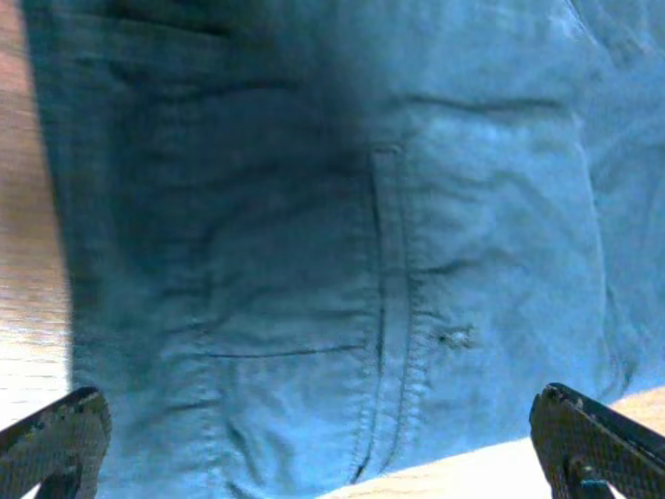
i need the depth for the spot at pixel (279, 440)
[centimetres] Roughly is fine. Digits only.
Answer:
18
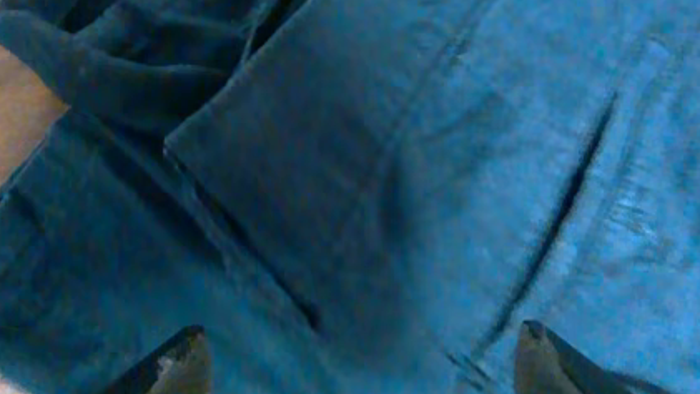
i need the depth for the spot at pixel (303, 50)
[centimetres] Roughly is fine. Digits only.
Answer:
17
